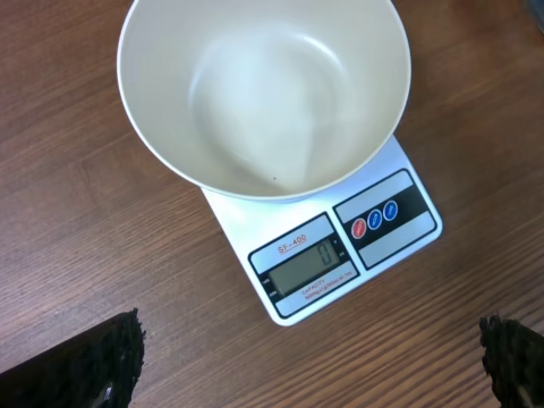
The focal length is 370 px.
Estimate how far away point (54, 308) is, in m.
0.273
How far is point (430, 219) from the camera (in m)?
0.290
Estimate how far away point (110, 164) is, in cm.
29.5
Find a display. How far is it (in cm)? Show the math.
Location: (316, 260)
Edges: (274, 285), (334, 250)
Span in pixels = √((334 - 274)² + (285 - 250)²) = 69 px
True span ≈ 5.1 cm
Depth = focal length × true span / span in pixels = 370 × 5.1 / 69 = 27.3 cm
